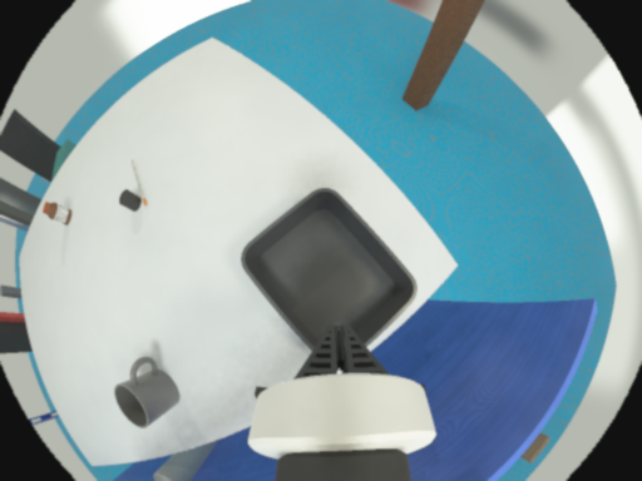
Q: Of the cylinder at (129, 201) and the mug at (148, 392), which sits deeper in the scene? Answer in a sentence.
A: That's the cylinder.
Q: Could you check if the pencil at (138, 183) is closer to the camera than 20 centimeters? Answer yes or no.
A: No
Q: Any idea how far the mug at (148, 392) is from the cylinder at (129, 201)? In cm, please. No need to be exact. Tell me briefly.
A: Best guess: 30 centimeters.
